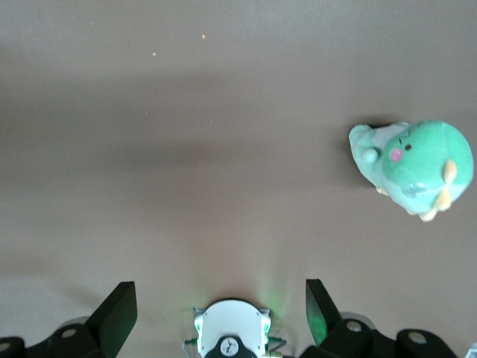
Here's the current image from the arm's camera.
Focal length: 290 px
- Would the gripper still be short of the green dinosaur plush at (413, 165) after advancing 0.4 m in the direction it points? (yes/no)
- No.
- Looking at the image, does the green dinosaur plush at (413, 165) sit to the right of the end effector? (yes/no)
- Yes.
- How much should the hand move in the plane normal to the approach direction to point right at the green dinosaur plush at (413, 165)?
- Right by 0.228 m, then up by 0.055 m.
